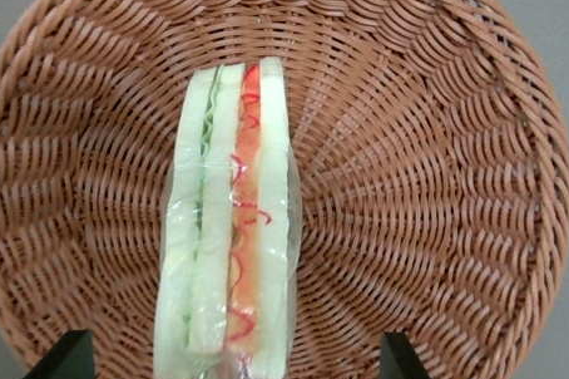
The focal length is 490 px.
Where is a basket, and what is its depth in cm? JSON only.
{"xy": [461, 165], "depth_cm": 26.9}
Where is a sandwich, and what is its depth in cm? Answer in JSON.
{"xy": [226, 254], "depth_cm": 18.4}
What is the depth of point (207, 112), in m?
0.222
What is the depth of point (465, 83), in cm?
23.7
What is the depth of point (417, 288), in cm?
28.3
